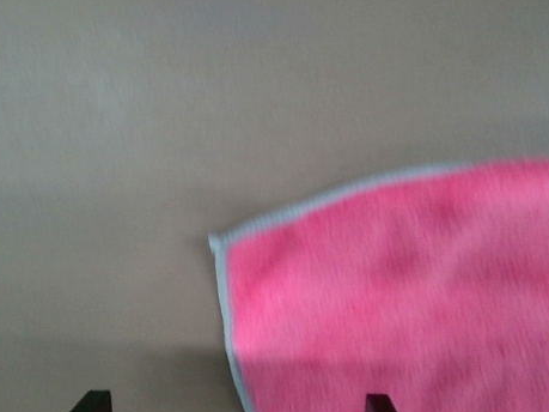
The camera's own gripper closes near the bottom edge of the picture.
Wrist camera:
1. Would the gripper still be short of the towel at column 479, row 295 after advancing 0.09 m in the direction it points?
no
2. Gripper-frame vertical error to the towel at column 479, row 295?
up by 0.031 m
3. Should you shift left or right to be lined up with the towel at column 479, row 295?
right
